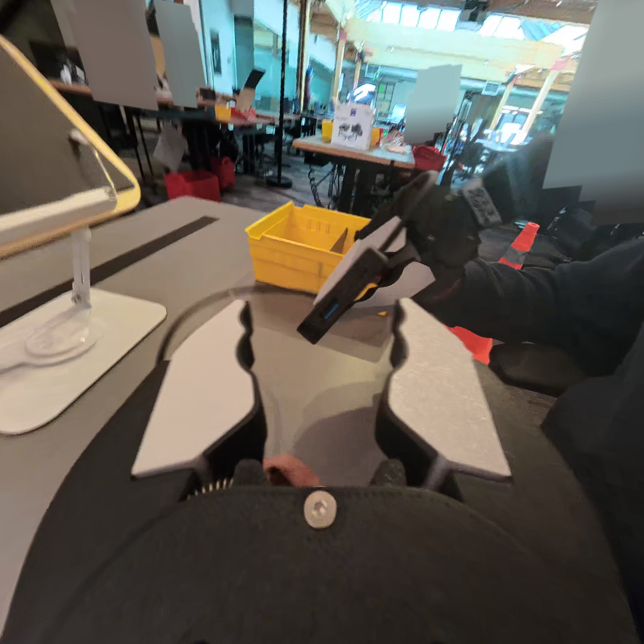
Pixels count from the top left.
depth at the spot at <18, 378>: 0.31 m
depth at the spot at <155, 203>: 2.63 m
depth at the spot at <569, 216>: 2.23 m
